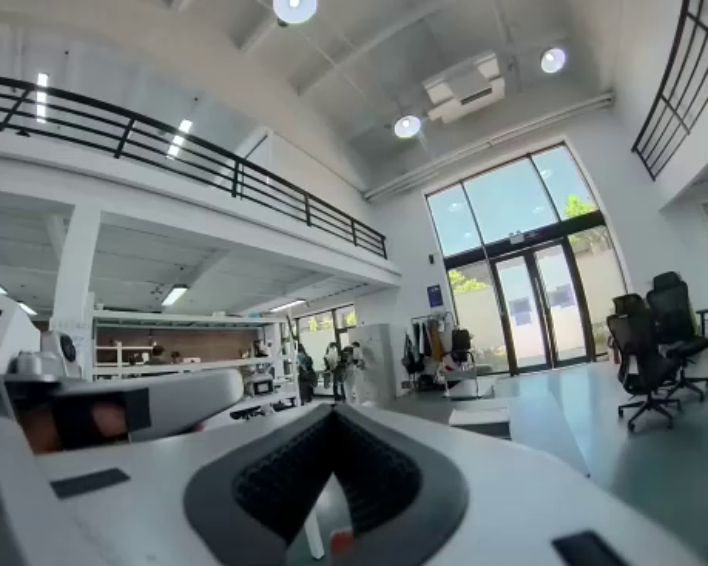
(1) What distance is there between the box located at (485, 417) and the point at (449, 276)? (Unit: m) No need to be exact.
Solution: Approximately 4.7 metres
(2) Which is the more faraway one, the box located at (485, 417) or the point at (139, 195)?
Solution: The point at (139, 195)
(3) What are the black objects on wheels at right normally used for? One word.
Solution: Sitting
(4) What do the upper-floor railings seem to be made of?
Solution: They seem to be made of black-painted metal.
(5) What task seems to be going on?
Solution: No clear task is visible; the camera is just facing across a large indoor workspace.
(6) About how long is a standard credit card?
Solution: A standard credit card is about 8.6 centimetres long.
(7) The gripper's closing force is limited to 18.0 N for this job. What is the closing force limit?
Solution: 18.0 N
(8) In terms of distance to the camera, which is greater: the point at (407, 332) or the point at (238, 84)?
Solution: The point at (407, 332)
